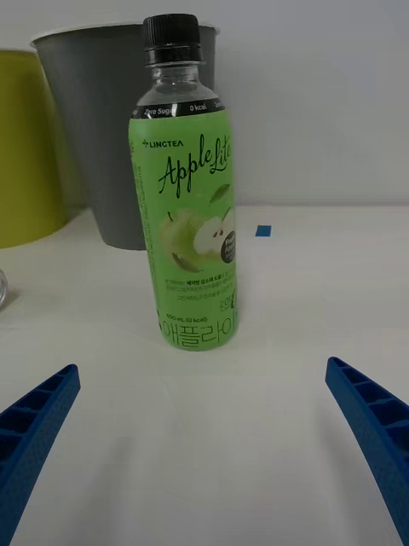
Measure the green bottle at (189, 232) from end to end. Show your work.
Actual size ≈ 20.5 cm
Edges: (168, 15), (201, 350)
Size in the image = √((201 - 168)² + (350 - 15)²) = 337 px
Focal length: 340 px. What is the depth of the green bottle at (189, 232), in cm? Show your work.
Depth = focal length × actual size / size in the image = 340 × 20.5 / 337 = 20.7 cm
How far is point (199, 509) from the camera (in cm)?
15.5
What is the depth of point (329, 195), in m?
0.512
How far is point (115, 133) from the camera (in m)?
0.343
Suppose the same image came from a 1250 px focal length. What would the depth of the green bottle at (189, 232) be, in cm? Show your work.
Depth = focal length × actual size / size in the image = 1250 × 20.5 / 337 = 76.0 cm
